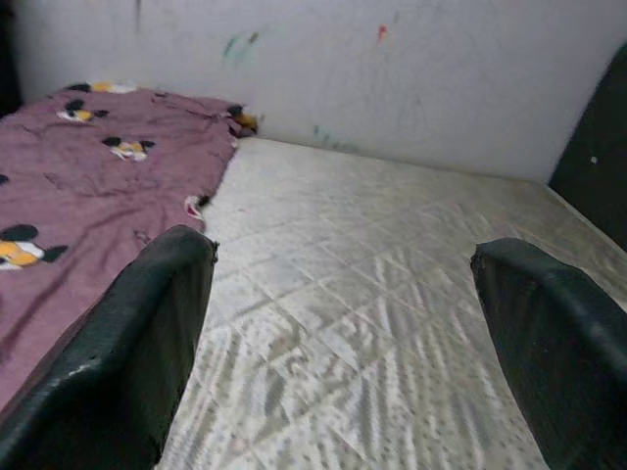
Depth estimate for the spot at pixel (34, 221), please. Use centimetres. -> Roughly 70.7 cm.
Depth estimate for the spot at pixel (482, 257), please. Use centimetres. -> Roughly 10.0 cm.
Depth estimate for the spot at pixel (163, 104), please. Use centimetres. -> Roughly 119.3 cm.
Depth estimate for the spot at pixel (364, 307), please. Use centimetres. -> Roughly 68.9 cm.
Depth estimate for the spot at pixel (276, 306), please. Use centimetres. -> Roughly 65.3 cm.
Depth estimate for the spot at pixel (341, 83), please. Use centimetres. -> Roughly 123.0 cm.
